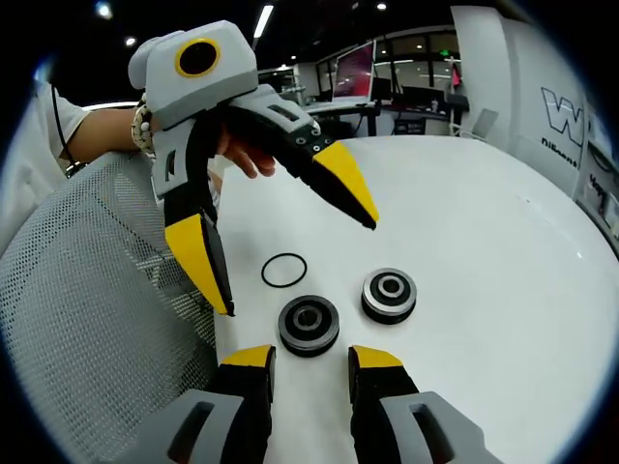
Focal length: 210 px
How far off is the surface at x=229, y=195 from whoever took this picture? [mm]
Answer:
About 337 mm.
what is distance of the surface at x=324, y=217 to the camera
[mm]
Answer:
About 248 mm.
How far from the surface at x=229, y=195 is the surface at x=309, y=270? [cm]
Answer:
About 23.7 cm.
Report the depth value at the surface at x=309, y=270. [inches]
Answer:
About 7.4 in.
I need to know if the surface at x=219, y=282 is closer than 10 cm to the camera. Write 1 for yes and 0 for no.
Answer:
1
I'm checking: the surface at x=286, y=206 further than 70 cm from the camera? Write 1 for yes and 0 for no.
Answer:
0
